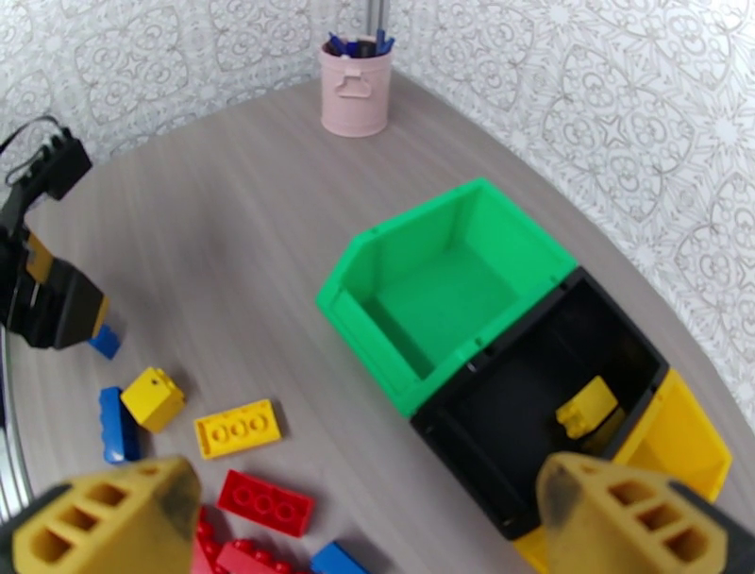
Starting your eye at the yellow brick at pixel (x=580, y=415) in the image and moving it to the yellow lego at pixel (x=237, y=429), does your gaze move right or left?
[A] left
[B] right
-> [A]
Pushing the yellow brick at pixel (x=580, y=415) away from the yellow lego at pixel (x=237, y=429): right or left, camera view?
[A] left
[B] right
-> [B]
